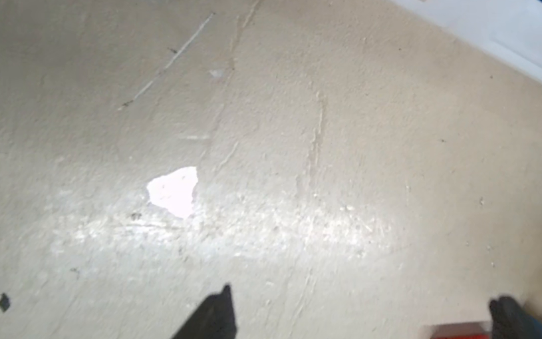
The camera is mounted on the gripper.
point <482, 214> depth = 0.221m.
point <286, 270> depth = 0.199m.
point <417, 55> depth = 0.182m.
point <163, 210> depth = 0.176m.
